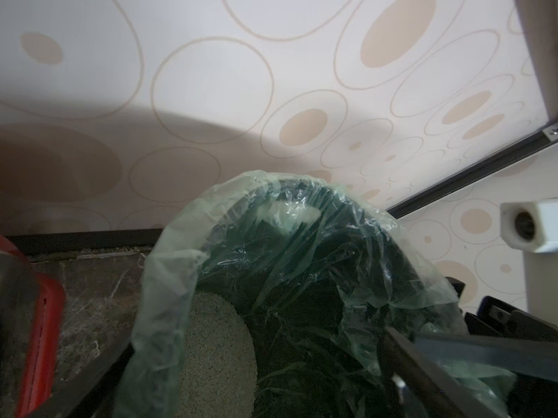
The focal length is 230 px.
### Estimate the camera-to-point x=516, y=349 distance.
Around 123 millimetres.

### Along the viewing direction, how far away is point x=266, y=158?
It's about 302 millimetres away.

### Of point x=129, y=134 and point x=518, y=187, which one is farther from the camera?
Point x=518, y=187 is the farther one.

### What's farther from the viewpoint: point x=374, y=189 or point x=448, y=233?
Point x=448, y=233 is more distant.

